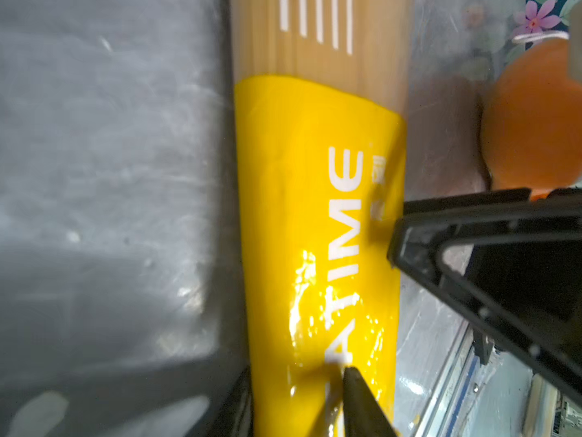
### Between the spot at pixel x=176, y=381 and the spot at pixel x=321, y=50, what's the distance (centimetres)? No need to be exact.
10cm

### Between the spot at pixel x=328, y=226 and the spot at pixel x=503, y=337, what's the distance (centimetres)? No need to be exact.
6cm

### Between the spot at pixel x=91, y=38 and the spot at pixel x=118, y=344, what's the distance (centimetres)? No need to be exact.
7cm

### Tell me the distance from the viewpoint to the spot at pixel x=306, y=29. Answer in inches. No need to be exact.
3in

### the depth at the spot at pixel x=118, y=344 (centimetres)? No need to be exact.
7cm

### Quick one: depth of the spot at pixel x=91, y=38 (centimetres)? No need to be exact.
6cm

